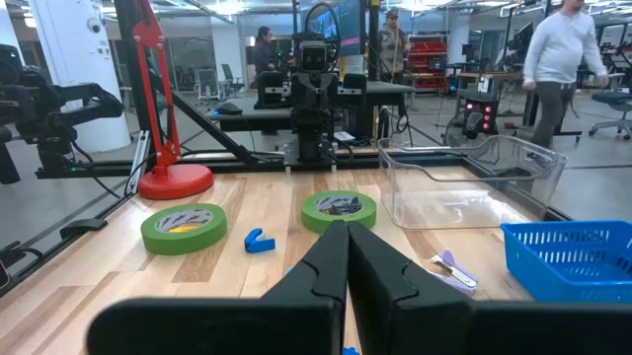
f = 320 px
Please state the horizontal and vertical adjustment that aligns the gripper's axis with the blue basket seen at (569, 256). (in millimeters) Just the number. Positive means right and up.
(299, -170)
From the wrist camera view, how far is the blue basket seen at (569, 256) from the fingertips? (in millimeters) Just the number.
417
